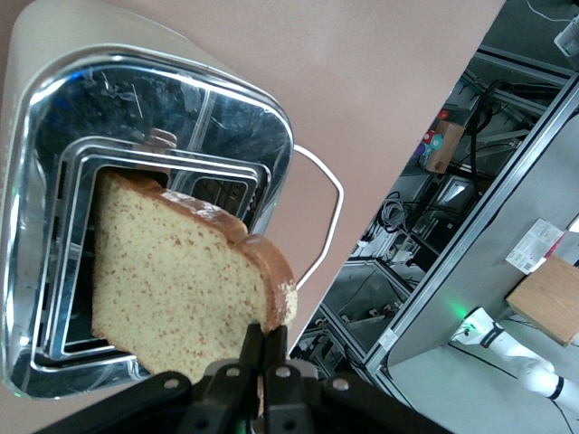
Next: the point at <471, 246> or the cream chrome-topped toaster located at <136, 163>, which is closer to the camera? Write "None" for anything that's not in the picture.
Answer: The closer one is the cream chrome-topped toaster located at <136, 163>.
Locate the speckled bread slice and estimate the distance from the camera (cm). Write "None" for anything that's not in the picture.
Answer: <176, 280>, 17.1 cm
